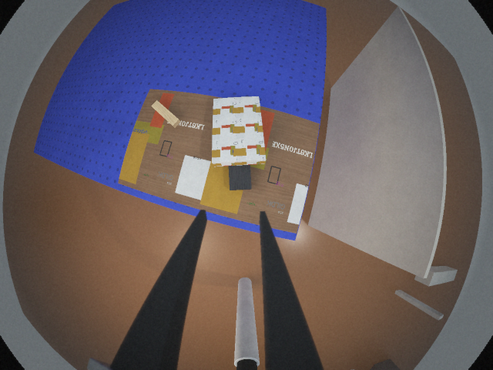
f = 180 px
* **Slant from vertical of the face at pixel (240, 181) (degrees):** 90
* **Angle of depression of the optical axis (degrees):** 87
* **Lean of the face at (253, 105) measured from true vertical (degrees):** 80
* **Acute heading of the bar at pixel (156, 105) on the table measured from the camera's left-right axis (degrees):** 42
